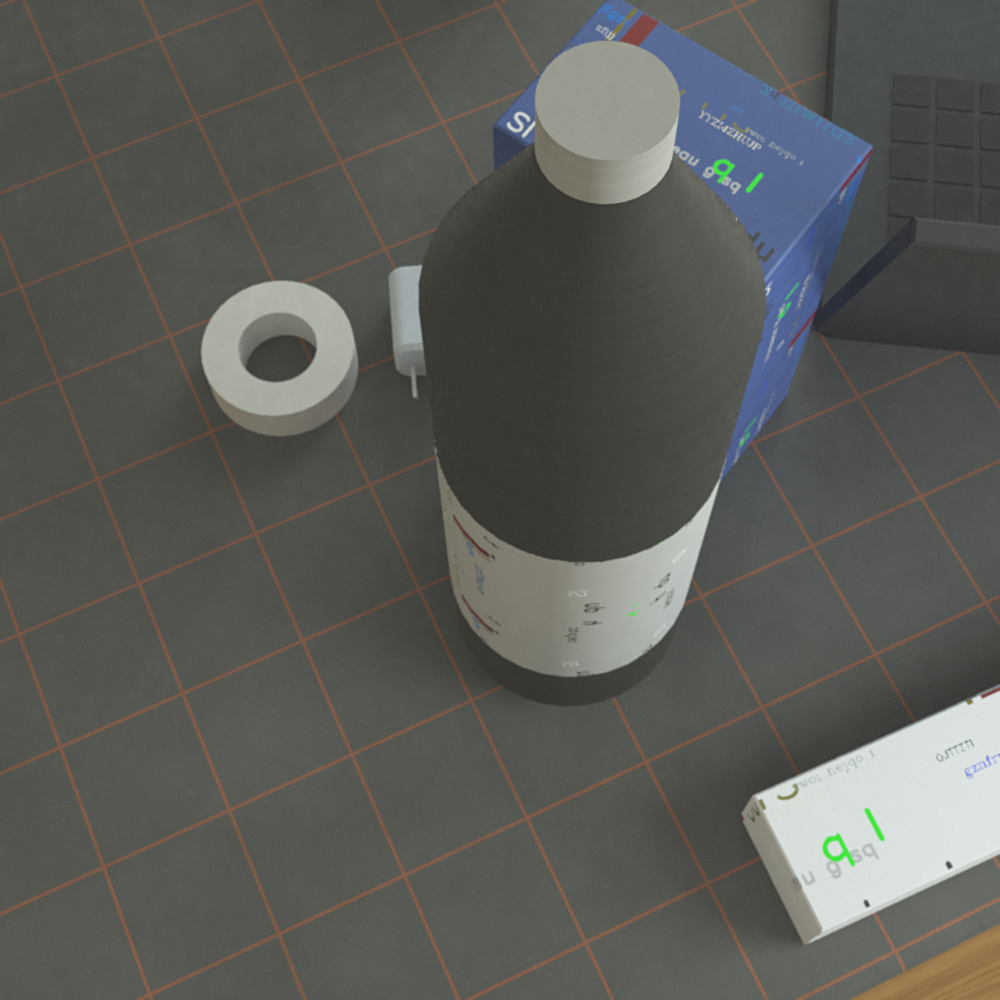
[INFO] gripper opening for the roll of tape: 6.0 centimeters
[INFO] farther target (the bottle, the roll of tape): the roll of tape
